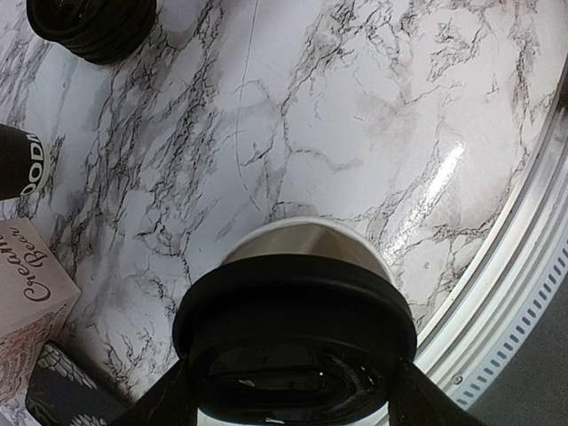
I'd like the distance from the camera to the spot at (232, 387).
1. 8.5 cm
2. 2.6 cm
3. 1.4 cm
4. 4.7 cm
1. 8.5 cm

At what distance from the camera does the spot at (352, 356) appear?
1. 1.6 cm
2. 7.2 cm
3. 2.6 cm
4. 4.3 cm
2. 7.2 cm

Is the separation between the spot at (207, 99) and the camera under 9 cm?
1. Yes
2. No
2. No

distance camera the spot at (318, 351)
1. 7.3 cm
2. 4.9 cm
1. 7.3 cm

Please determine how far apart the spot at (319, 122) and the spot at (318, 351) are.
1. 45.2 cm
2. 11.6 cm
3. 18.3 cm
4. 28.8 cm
3. 18.3 cm

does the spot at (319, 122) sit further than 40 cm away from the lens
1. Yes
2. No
2. No

